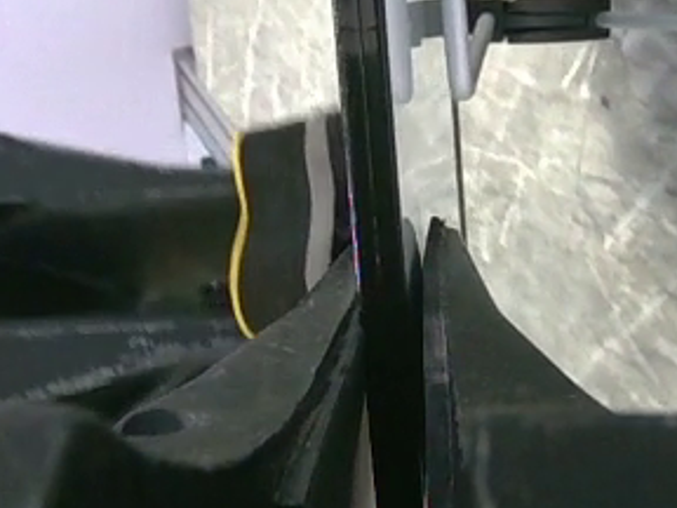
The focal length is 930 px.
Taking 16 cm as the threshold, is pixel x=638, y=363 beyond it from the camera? Yes.
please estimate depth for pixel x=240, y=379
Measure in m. 0.088 m.
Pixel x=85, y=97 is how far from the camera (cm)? 84.5 cm.
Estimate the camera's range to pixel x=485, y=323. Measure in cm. 10.0 cm.
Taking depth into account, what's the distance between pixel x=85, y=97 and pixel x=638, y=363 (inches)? 24.6 in.
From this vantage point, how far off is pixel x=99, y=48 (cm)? 82.0 cm.
